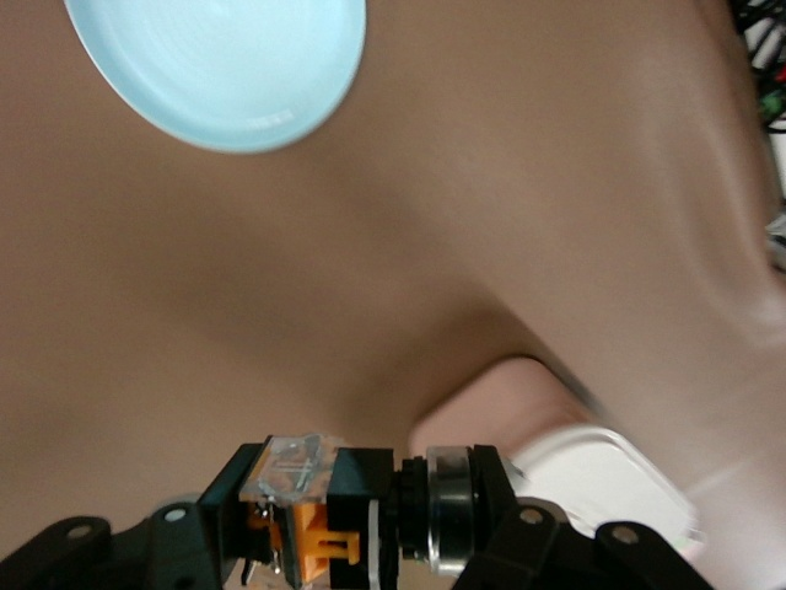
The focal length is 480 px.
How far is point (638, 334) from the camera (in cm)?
57.9
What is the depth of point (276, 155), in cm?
38.0
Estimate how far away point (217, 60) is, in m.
0.334
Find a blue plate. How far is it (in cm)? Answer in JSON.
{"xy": [215, 63], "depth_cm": 33.4}
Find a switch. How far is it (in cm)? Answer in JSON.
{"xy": [350, 509], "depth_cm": 12.3}
